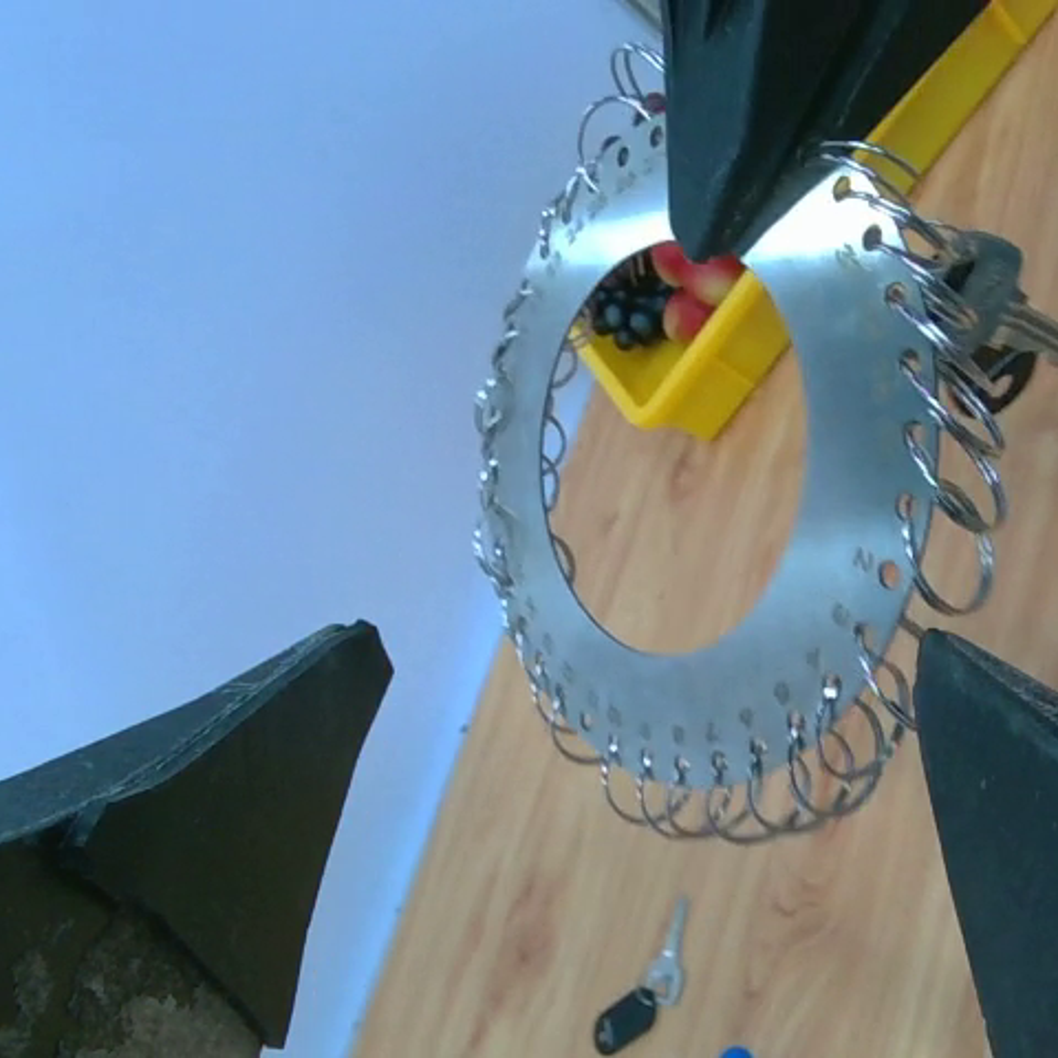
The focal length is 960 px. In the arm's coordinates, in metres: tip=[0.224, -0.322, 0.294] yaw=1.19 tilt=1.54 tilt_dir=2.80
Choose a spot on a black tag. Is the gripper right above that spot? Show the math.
Black tag: pixel (627, 1019)
Going straight down, the gripper lands at: (793, 720)
Error right in the picture ≈ -0.305 m
Error up in the picture ≈ 0.011 m, after correcting for the viewing angle (in raw pixels, the point is below the landing spot)
Picture right, in the arm's axes = (cos(yaw), sin(yaw)) = (cos(1.19), sin(1.19)) = (0.372, 0.928)
Picture up, in the arm's axes = (-sin(yaw), cos(yaw)) = (-0.928, 0.372)
Move = error right * picture right + error up * picture up = -0.305 * (0.372, 0.928) + 0.011 * (-0.928, 0.372) = (-0.124, -0.279) m
Goal = tip + move = (0.224, -0.322) + (-0.124, -0.279) = (0.100, -0.601) m
Distance to move = sqrt((-0.124)^2 + (-0.279)^2) = 0.305 m
Lined up (within 0.02 m)? 0.305 >= 0.02, so no
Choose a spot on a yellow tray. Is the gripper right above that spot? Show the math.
Yellow tray: pixel (679, 386)
Going straight down, the gripper lands at: (793, 720)
Error right in the picture ≈ -0.195 m
Error up in the picture ≈ 0.339 m
Picture right, in the arm's axes = (cos(yaw), sin(yaw)) = (cos(1.19), sin(1.19)) = (0.372, 0.928)
Picture up, in the arm's axes = (-sin(yaw), cos(yaw)) = (-0.928, 0.372)
Move = error right * picture right + error up * picture up = -0.195 * (0.372, 0.928) + 0.339 * (-0.928, 0.372) = (-0.387, -0.055) m
Goal = tip + move = (0.224, -0.322) + (-0.387, -0.055) = (-0.163, -0.377) m
Distance to move = sqrt((-0.387)^2 + (-0.055)^2) = 0.391 m
Lined up (within 0.02 m)? 0.391 >= 0.02, so no
